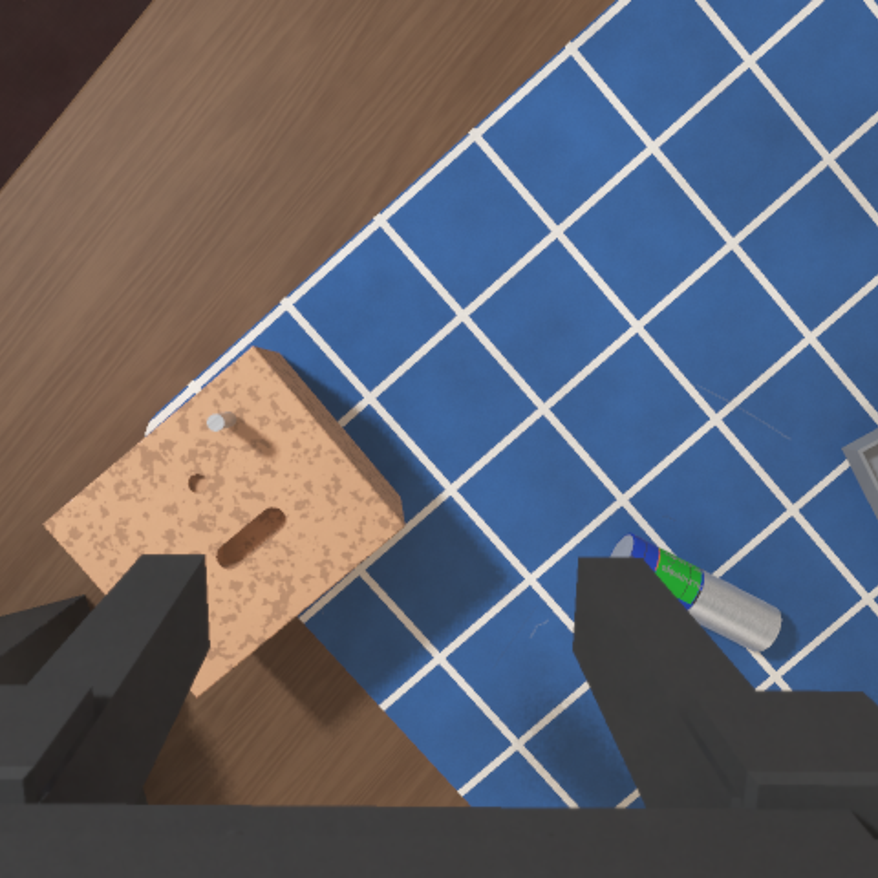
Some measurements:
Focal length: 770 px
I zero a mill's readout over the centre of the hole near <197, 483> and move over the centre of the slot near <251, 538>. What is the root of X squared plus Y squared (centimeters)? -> 2.6
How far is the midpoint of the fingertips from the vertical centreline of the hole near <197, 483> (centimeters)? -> 6.6
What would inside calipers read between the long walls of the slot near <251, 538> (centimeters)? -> 0.9
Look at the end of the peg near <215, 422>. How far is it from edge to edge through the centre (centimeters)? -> 0.5
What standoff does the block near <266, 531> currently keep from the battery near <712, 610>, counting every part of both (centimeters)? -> 9.3
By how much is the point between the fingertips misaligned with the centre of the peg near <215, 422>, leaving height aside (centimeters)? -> 6.4
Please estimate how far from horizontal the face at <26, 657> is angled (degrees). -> 90
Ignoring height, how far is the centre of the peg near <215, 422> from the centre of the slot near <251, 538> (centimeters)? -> 4.1
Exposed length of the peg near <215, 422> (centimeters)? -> 2.1
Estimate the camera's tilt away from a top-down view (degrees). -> 6
